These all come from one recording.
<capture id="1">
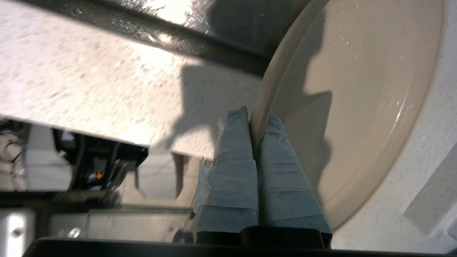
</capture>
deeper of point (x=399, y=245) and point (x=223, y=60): point (x=399, y=245)
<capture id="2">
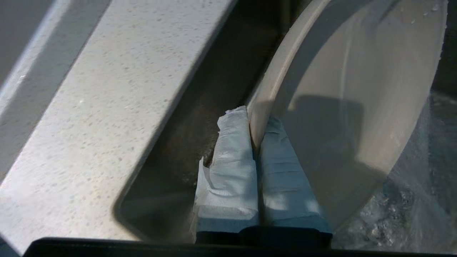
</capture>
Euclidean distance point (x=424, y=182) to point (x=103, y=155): 19.3 in
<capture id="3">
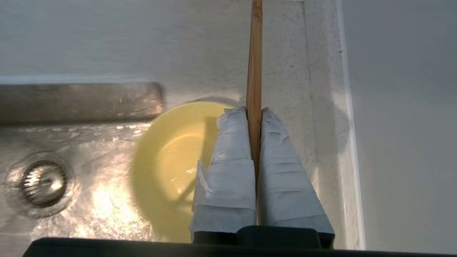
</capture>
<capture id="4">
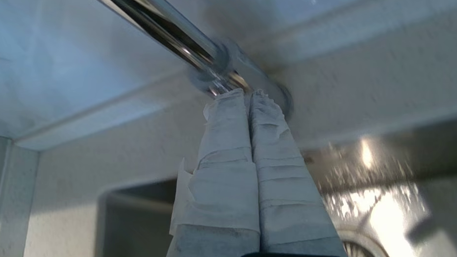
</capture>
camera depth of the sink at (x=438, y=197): 16.4 in
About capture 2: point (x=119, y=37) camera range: 10.7 in
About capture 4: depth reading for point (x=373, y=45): 11.8 in
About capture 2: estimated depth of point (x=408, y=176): 15.3 in
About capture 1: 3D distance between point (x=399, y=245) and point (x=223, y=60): 15.2 in
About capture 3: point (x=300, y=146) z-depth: 9.9 in
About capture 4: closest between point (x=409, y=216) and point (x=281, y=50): point (x=281, y=50)
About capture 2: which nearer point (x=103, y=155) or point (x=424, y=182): point (x=103, y=155)
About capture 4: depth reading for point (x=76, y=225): 17.1 in
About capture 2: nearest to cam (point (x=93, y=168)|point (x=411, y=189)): point (x=93, y=168)
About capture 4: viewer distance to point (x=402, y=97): 10.9 in
